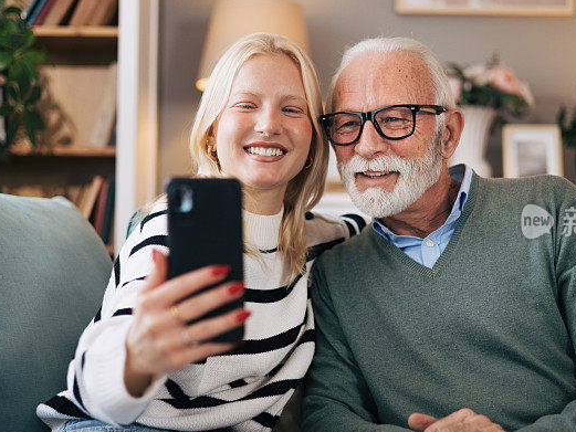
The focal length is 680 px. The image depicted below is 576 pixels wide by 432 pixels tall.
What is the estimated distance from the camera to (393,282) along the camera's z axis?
1.22m

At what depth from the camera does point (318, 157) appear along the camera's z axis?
1287mm

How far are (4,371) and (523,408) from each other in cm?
80

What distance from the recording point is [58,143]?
9.44ft

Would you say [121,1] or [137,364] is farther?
[121,1]

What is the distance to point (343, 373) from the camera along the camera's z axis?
47.1 inches

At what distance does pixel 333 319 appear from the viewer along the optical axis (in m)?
1.26

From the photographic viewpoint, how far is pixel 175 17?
2937 millimetres

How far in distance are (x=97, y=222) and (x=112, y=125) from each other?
39cm

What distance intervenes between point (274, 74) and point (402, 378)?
56cm

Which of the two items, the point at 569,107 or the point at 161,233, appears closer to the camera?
the point at 161,233

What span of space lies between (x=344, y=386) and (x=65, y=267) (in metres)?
0.53

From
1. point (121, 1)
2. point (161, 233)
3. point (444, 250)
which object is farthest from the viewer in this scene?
point (121, 1)

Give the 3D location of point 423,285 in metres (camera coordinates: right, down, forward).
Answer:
(0.24, 0.12, 1.19)

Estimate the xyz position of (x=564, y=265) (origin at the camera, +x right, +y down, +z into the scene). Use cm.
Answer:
(48, 9, 116)

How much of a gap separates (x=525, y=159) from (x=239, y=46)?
69.0 inches

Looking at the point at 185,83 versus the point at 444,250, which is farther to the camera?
the point at 185,83

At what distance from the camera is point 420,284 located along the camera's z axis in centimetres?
119

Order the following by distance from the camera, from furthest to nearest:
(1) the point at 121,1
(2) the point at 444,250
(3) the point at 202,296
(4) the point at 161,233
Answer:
(1) the point at 121,1 > (2) the point at 444,250 > (4) the point at 161,233 > (3) the point at 202,296

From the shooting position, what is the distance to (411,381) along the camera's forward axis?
1.15m

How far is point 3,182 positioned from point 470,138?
6.51 feet

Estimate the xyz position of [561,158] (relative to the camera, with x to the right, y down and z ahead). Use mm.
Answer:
(1040, -219, 2552)

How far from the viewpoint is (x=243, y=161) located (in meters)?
1.12
